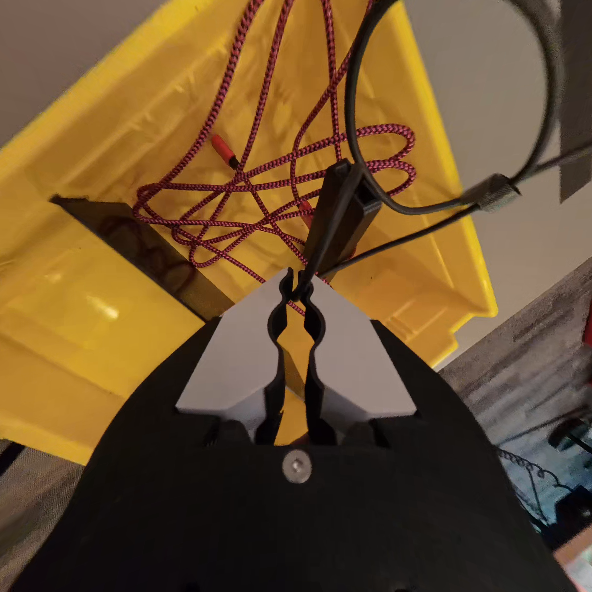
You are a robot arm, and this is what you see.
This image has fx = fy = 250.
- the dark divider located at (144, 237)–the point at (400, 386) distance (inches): 6.1
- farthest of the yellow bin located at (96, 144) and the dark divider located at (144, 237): dark divider
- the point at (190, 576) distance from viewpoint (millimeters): 37
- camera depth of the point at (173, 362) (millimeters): 77
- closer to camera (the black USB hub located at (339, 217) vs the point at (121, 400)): black USB hub located at (339, 217)
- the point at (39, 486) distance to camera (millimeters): 1020
